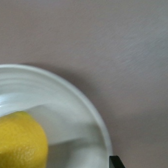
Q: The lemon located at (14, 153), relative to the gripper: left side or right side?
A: Left.
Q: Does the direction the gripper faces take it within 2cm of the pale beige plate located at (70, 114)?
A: No.
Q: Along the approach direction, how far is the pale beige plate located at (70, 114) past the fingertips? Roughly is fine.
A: 0.03m.
